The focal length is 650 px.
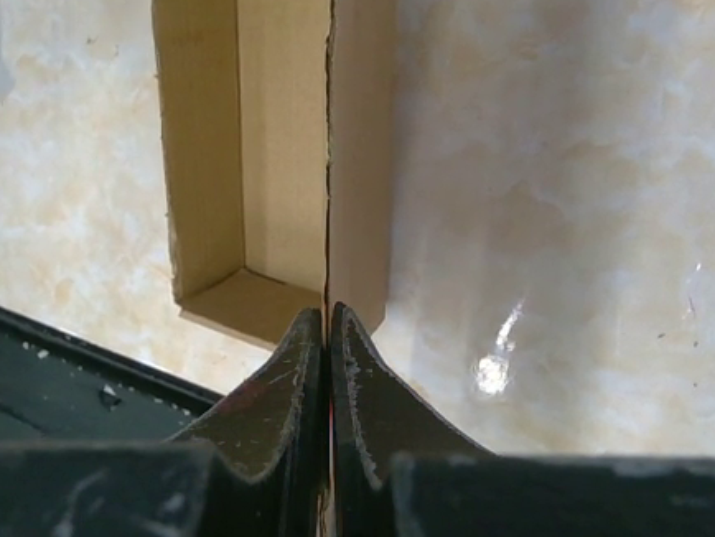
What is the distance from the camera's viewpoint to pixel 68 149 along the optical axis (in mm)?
406

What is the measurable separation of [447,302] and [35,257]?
29.7 centimetres

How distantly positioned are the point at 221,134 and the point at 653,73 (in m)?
0.196

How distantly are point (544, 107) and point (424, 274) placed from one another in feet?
0.315

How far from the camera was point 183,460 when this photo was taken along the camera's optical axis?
1.32 inches

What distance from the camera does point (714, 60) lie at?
0.802 ft

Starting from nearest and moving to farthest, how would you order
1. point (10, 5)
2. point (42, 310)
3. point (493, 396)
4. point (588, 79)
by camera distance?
point (588, 79)
point (493, 396)
point (10, 5)
point (42, 310)

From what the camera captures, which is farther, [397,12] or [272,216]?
[272,216]

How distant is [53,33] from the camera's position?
0.390 m

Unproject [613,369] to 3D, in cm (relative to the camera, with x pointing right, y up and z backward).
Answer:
(11.3, -4.4, -28.9)

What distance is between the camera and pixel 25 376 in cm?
47.2

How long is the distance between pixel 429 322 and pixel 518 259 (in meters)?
0.055

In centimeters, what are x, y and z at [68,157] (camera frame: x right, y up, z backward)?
(-18.7, 7.2, -40.8)

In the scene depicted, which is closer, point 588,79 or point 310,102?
point 588,79

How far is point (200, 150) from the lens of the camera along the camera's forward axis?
309 millimetres

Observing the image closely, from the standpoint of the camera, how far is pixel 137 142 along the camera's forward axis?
0.379 meters

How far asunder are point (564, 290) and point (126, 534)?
27.9 cm

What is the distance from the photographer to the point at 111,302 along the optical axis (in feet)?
1.376

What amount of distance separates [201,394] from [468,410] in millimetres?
169

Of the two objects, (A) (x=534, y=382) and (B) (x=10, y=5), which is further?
(B) (x=10, y=5)

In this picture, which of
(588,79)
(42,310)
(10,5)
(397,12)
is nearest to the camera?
(588,79)

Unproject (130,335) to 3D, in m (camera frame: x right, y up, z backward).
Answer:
(-0.147, -0.043, -0.418)

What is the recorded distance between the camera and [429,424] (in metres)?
0.084
